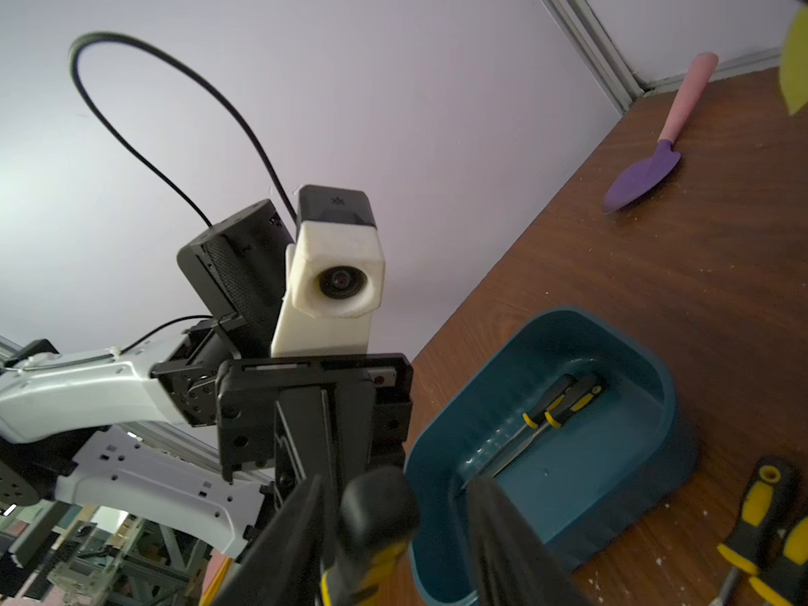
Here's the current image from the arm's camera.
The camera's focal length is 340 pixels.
Operator: How much approach distance remains between the fingertips and the dark teal storage box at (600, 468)? Reply in plain English.
Robot: Around 13.4 cm to go.
Operator: Lateral offset, tool tip to the dark teal storage box? Reply in plain English.
Robot: It's 17.7 cm to the right.
